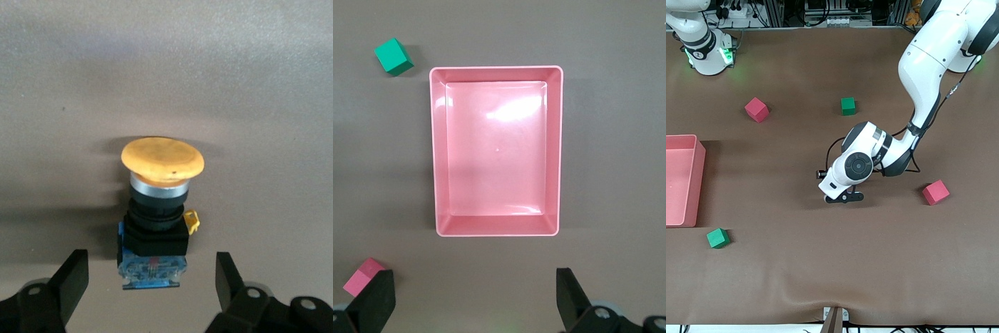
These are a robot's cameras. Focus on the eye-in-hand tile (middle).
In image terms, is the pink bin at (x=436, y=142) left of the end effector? yes
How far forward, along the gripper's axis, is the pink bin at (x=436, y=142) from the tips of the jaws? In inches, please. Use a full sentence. Ignoring sideways offset, the pink bin at (x=436, y=142) is ahead of the fingertips along the approach axis by 14.8 inches.
